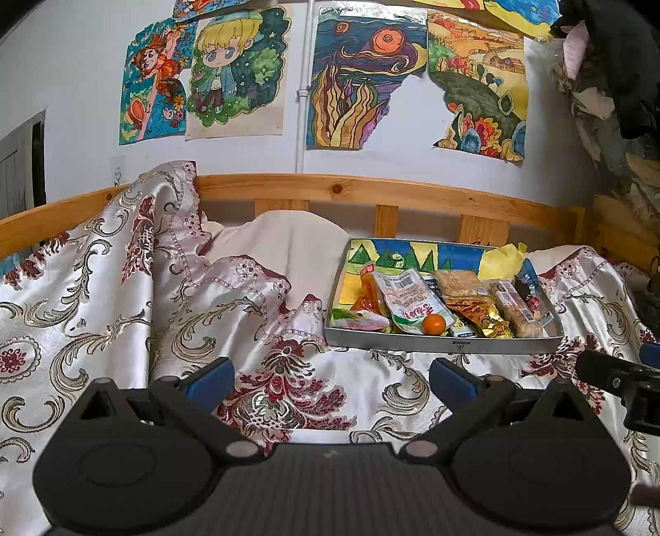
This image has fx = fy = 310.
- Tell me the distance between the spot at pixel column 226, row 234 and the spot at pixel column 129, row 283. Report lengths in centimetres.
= 28
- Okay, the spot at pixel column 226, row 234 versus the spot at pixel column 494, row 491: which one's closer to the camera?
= spot at pixel column 494, row 491
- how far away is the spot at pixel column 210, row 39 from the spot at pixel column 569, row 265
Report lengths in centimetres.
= 97
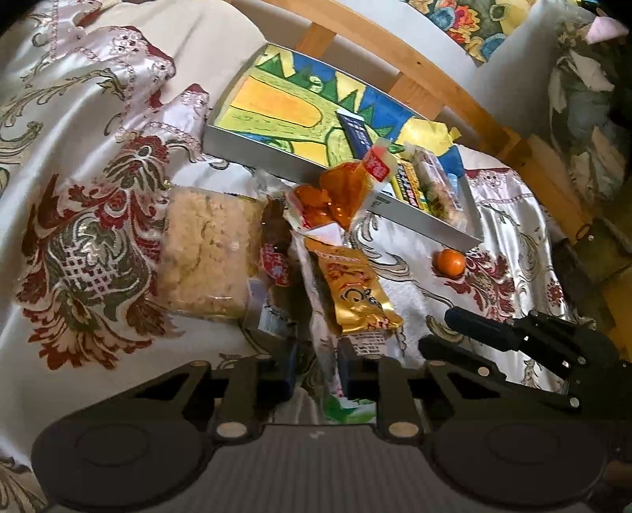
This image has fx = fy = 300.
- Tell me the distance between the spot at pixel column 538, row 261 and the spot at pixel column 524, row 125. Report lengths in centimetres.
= 48
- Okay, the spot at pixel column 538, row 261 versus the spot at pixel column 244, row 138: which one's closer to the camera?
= spot at pixel column 244, row 138
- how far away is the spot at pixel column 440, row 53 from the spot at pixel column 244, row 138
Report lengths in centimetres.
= 51
